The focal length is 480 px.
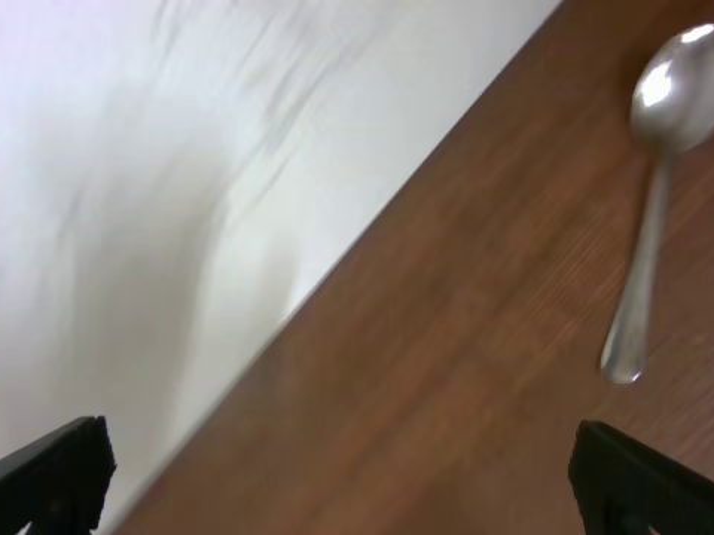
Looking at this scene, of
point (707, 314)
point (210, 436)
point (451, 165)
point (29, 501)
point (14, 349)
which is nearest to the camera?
point (29, 501)

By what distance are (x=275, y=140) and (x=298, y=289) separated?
0.13 meters

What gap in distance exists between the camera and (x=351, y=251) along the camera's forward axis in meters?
0.35

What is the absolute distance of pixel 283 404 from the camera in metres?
0.35

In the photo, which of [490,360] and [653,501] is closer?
[653,501]

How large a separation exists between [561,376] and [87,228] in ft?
1.26

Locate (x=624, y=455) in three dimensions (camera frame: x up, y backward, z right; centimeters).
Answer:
(-3.0, -7.9, 4.3)

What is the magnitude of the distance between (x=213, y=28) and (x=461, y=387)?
0.34m

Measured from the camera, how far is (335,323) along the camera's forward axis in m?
0.35

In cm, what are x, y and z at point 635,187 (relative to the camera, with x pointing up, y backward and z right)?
(4.6, -28.7, 16.2)

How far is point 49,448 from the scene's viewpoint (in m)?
0.07

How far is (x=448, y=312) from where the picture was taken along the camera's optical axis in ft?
1.04

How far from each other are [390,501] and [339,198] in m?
0.21

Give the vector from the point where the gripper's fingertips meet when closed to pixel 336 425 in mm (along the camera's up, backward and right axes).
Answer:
(-74, -236, -9)

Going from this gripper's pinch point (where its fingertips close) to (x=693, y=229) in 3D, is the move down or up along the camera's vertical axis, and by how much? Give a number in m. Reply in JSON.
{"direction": "up", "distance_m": 0.055}

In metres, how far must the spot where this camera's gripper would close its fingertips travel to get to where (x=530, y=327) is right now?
0.23

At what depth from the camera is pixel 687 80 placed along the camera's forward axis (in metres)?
0.28

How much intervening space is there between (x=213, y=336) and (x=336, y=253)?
125 mm

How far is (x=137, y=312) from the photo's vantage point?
1.357 feet

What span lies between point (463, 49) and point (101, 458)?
13.56 inches

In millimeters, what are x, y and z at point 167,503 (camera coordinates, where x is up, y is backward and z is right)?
(-187, -374, -151)

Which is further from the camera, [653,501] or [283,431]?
[283,431]

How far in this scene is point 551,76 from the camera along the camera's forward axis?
1.048ft

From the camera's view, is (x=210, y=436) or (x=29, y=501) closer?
(x=29, y=501)

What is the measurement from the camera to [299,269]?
367 mm

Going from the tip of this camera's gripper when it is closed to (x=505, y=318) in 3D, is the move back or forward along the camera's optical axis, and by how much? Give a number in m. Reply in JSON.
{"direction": "forward", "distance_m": 0.206}

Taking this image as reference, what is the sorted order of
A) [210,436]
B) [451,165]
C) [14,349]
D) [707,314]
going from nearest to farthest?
[707,314] < [451,165] < [210,436] < [14,349]
